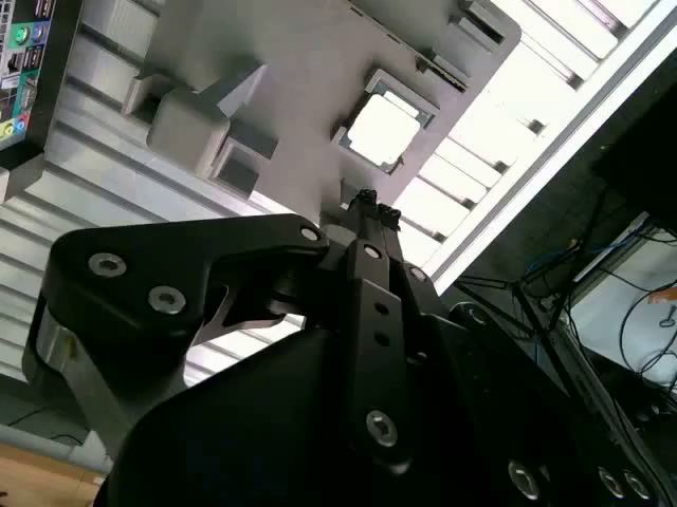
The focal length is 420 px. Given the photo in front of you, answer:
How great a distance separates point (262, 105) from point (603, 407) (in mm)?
1199

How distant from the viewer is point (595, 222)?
1253mm

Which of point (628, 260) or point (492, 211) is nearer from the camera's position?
point (492, 211)

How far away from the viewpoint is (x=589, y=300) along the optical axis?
1.293 meters

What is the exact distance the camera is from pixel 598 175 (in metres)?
1.231

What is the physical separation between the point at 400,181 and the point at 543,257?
48.75 inches

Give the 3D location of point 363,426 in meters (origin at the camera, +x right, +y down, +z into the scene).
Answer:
(0.004, 0.026, 0.062)

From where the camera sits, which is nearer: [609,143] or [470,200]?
[470,200]

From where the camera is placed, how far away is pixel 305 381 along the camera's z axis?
75 millimetres

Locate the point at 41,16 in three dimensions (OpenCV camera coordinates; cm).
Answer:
(-18.9, -15.1, 26.6)

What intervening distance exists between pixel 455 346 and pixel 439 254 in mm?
306

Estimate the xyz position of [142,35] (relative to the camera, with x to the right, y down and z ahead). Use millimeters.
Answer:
(-138, -154, 296)

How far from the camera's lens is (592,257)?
43.58 inches

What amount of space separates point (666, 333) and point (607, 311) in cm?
24.8

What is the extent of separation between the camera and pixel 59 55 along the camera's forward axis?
0.287m

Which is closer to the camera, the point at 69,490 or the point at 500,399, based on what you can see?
the point at 500,399

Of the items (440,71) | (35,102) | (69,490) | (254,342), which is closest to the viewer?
(440,71)

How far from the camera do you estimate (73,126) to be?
13.07 inches

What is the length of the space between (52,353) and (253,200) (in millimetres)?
297

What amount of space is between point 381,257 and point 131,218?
0.322m

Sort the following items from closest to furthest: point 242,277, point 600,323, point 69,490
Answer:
1. point 242,277
2. point 69,490
3. point 600,323

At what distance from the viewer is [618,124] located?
1157mm

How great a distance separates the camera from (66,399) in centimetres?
8.0
